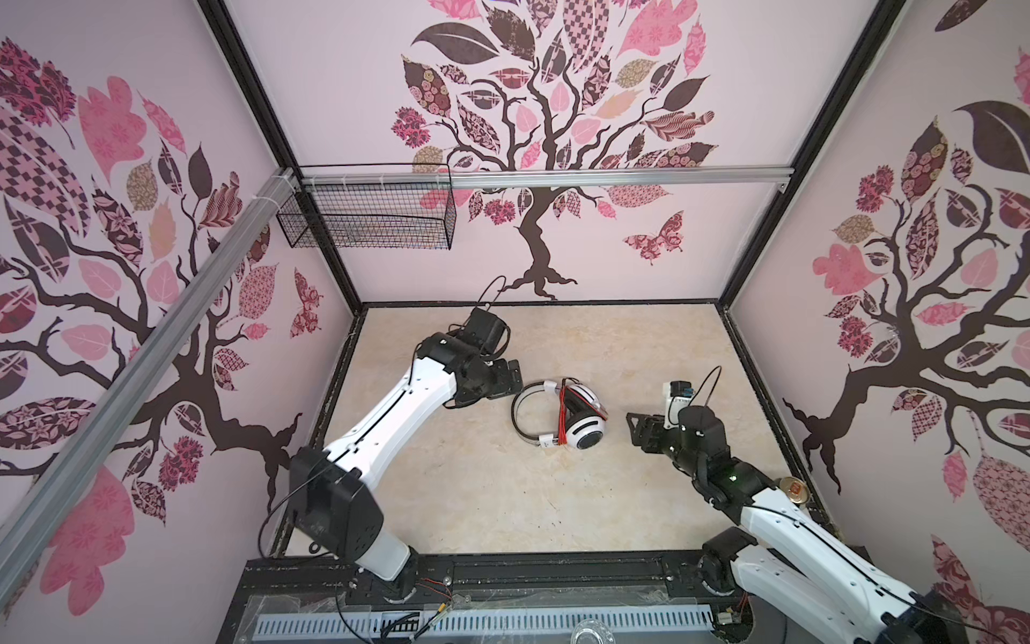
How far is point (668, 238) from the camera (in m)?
1.127
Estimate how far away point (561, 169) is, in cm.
94.9
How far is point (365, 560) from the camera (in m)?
0.541
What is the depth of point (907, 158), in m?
0.686
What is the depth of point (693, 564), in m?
0.767
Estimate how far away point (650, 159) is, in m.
0.935
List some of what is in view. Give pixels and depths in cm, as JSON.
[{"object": "black base rail", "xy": [541, 580], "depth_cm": 77.1}, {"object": "black wire basket", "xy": [353, 218], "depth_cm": 122.7}]
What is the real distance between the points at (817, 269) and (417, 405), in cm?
94.1
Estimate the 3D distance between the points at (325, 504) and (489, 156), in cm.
79.3
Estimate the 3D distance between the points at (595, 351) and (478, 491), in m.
0.501
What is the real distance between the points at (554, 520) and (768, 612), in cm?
42.3
